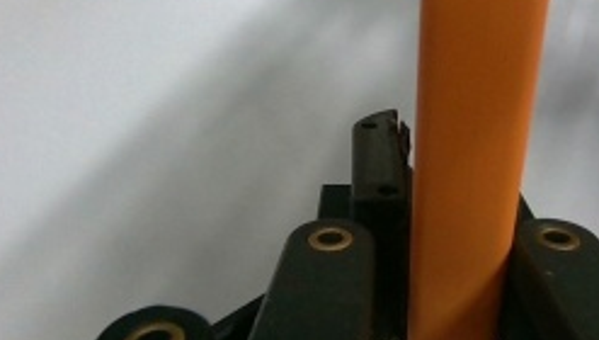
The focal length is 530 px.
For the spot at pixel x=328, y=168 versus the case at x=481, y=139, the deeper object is the spot at pixel x=328, y=168.
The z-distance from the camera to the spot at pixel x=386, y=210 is nine centimetres.
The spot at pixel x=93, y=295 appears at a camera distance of nineteen centimetres.
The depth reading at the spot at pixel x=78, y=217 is twenty-one centimetres.
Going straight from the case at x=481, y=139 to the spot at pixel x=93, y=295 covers sixteen centimetres.
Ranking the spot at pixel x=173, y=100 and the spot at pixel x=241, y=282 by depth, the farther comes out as the spot at pixel x=173, y=100.
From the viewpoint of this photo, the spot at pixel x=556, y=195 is twenty-two centimetres away.
